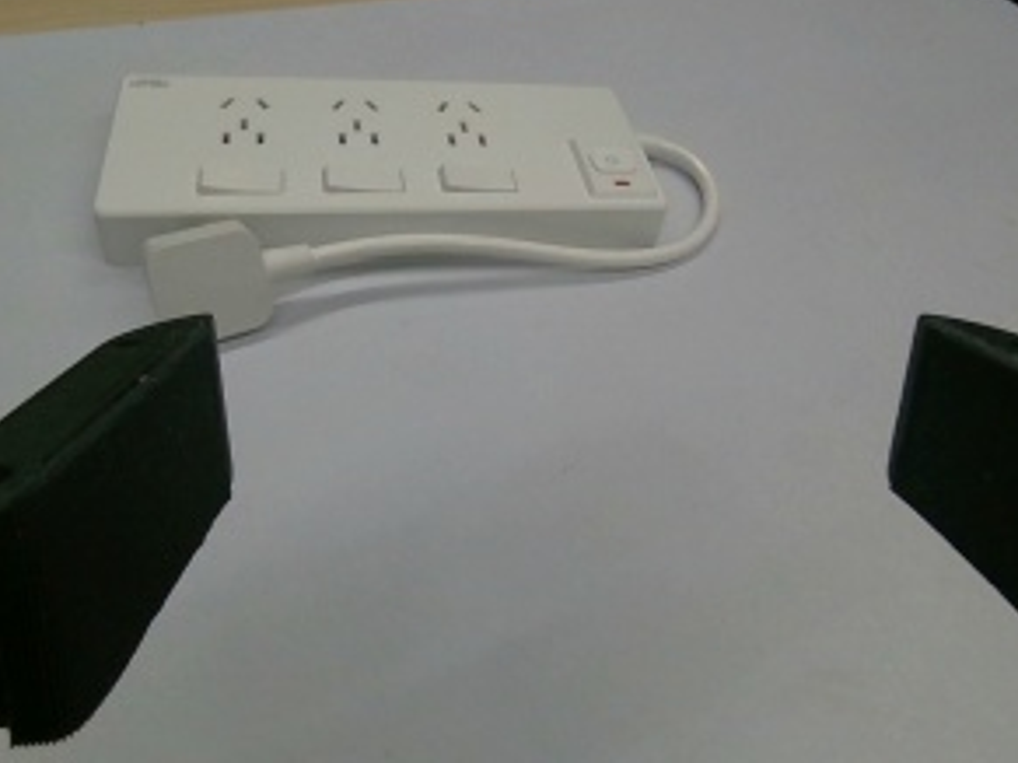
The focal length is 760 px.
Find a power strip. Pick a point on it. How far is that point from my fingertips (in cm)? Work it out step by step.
Where the fingertips would meet: at (578, 356), depth ≈ 11.2 cm
Power strip: at (323, 159), depth ≈ 29.0 cm
Ahead = object depth - fingertip depth = 29.0 - 11.2 = 17.8 cm
Right of the fingertips ≈ -8.1 cm
Down from the fingertips ≈ -7.2 cm
Straight-line distance = √(ahead² + right² + down²) = √(17.8² + (-8.1)² + (-7.2)²) = 20.8 cm
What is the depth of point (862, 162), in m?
0.388
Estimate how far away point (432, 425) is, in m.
0.248
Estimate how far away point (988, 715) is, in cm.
21.4
